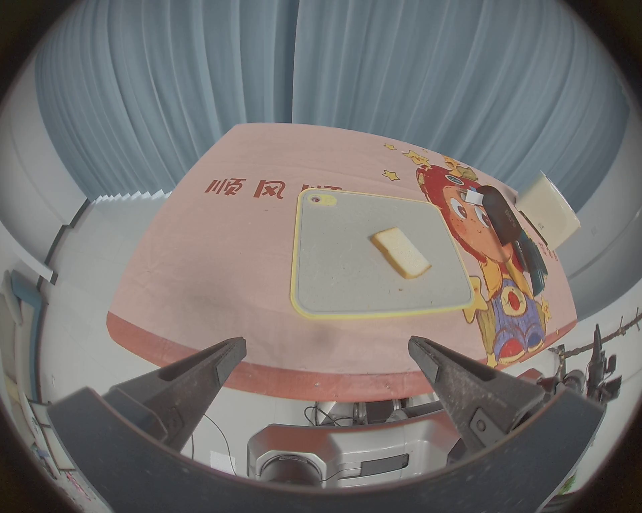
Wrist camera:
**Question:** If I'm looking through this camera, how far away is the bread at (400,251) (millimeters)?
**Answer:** 216 millimeters

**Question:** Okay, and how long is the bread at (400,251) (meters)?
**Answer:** 0.077 meters

